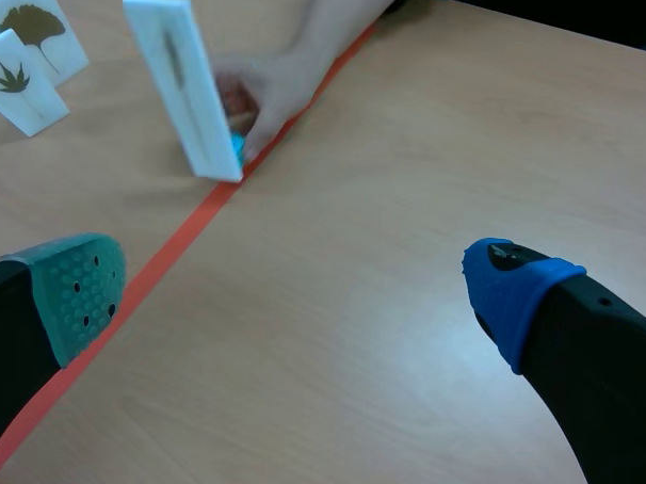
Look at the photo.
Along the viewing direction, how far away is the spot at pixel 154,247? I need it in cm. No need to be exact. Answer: Depth: 37cm.
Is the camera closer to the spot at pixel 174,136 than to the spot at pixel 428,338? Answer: no
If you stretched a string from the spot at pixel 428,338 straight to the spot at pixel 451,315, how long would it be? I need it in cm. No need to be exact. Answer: The distance is about 3cm.
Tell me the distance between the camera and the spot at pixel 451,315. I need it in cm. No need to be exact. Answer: Roughly 34cm from the viewpoint.
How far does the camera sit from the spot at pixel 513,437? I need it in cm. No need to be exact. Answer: The spot at pixel 513,437 sits about 29cm away.
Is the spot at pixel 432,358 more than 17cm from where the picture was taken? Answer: yes
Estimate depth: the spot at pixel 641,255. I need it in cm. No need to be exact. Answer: The depth is 36cm.
